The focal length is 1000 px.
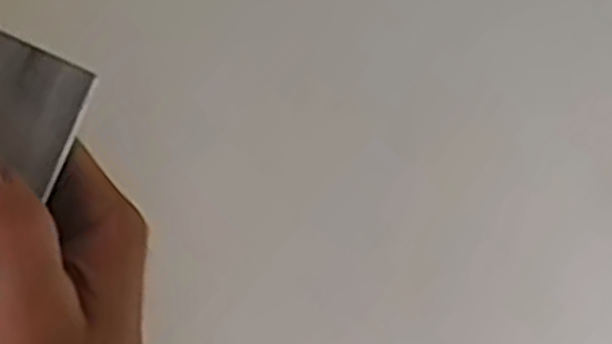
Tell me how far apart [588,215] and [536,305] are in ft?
0.43

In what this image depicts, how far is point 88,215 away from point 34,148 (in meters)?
0.03

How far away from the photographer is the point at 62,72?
1.097ft

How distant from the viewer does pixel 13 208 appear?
12.51 inches

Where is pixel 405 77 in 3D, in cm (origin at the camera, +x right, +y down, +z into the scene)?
(6.6, -6.4, 68.5)

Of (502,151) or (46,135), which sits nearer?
(46,135)

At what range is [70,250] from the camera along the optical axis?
33.9 cm

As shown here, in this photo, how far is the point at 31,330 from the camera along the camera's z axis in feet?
1.05

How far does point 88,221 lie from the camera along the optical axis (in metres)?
0.34

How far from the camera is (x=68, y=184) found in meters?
0.34

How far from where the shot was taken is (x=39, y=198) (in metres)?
0.33

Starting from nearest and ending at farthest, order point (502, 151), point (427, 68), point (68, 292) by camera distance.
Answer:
point (68, 292)
point (427, 68)
point (502, 151)

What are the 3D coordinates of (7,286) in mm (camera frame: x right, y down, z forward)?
(-96, 37, 316)

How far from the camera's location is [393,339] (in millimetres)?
1107

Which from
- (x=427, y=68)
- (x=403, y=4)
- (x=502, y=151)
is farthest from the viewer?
(x=502, y=151)

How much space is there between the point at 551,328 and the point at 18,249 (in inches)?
34.90

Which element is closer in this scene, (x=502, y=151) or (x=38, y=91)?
(x=38, y=91)

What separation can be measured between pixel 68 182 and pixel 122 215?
0.03 metres

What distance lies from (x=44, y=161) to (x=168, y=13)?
1.101 ft

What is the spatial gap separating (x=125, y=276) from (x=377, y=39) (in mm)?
342

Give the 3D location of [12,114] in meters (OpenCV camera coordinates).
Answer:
(-0.098, -0.019, 0.328)

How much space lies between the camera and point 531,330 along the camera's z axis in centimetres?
112.4
